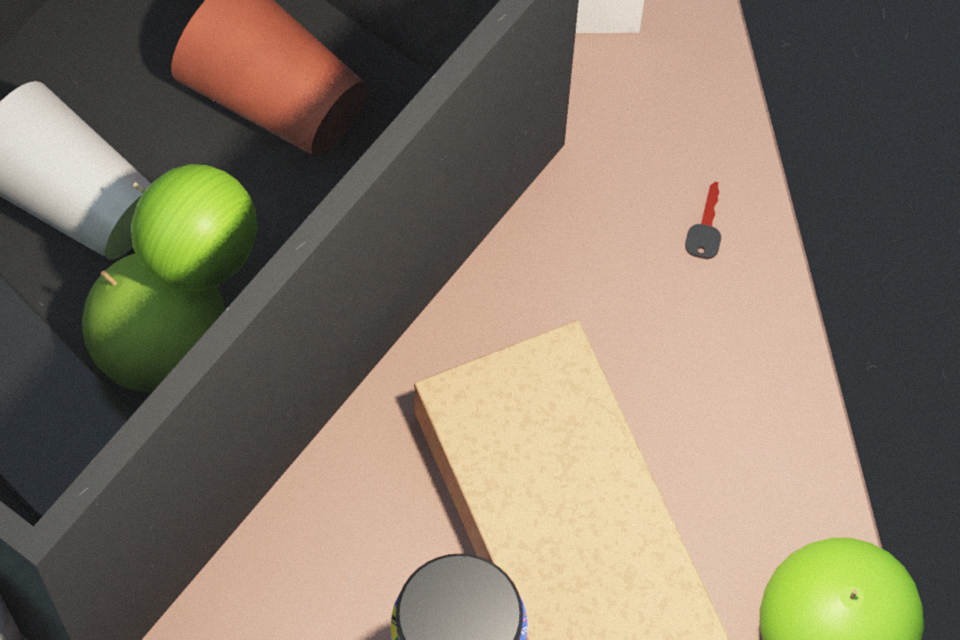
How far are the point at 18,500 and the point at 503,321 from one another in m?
0.277

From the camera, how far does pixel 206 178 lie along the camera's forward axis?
1.333 m

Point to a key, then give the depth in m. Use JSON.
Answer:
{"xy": [705, 230], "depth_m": 1.463}

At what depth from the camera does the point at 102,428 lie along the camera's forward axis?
1404mm

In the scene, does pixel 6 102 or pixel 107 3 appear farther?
pixel 107 3

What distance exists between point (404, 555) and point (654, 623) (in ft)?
0.473

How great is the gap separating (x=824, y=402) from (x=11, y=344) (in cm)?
43.9

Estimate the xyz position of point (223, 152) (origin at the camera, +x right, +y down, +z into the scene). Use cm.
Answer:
(-14.3, -9.4, 147.7)

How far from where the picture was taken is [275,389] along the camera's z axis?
1301 millimetres

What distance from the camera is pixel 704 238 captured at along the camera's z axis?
1.461 m

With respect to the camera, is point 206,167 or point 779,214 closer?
point 206,167

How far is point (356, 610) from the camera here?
1380 millimetres

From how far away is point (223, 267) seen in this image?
1.336 metres

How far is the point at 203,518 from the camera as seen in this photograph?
1.332 meters

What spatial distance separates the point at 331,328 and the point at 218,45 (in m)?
0.202

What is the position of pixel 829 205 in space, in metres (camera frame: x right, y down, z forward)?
(0.301, -0.099, 2.281)

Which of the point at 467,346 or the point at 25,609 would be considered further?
the point at 467,346

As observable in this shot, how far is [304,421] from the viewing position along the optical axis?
1.380 m
